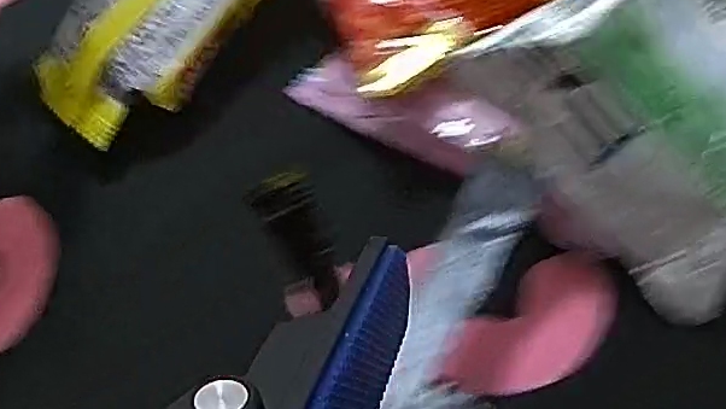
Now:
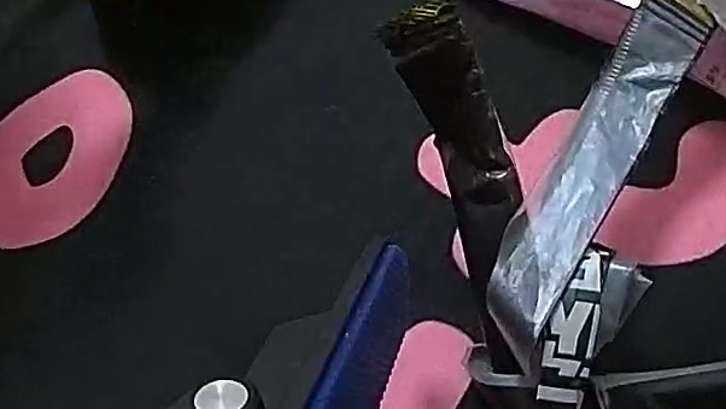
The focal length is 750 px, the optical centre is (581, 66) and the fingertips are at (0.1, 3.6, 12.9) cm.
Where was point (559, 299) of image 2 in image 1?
out of view
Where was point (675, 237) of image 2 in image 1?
[517, 367]
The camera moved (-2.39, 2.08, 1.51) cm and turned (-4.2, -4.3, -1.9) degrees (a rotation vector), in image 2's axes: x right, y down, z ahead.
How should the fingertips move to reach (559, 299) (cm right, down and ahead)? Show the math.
In image 1: out of view, so can't triangulate
Depth ≈ 11.8 cm
Right of the camera = (x - centre x) × depth / focal length = (559 - 581) × 11.8 / 750 = -0.3 cm
Down from the camera = (y - centre y) × depth / focal length = (299 - 66) × 11.8 / 750 = 3.7 cm
Offset = (right, down, depth) - fingertips = (-0.3, 3.7, 11.8) - (0.1, 3.6, 12.9) = (-0.4, 0.1, -1.1) cm
Between the fingers? yes
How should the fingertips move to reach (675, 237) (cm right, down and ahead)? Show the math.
In image 1: (517, 367)
Lens distortion: large, but it mostly cancels out here
Corrected for the turn = (517, 367) rotated by (4.2, 4.3, 1.9) degrees = (566, 303)
Shift in x = 566 - 675 = -109 px
Pixels from centre = 566 - 581 = -15 px
Depth = (focal length × move right - pixels from centre × move ahead) / shift = (750 × (-2.39) - (-15) × 1.51) / (-109) = (-1792.5 - (-22.65)) / (-109) = -1769.85 / (-109) = 16.2 cm
Right of the camera = (x - centre x) × depth / focal length = (675 - 581) × 16.2 / 750 = 2.0 cm
Down from the camera = (y - centre y) × depth / focal length = (237 - 66) × 16.2 / 750 = 3.7 cm
Offset = (right, down, depth) - fingertips = (2.0, 3.7, 16.2) - (0.1, 3.6, 12.9) = (1.9, 0.1, 3.3) cm
Between the fingers? no
